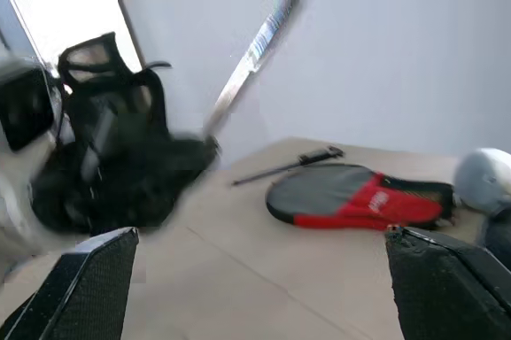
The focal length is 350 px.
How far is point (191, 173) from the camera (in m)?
0.18
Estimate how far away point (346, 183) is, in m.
0.54
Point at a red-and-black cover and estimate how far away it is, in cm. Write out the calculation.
Location: (330, 195)
Opposite edges: (267, 194), (452, 199)
Apparent span = √((452 − 267)² + (199 − 194)²) = 185 px
Physical span ≈ 26.2 cm
Distance from the camera = focal length × physical span ÷ apparent span = 350 × 26.2 ÷ 185 = 49.6 cm
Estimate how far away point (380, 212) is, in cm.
44.2
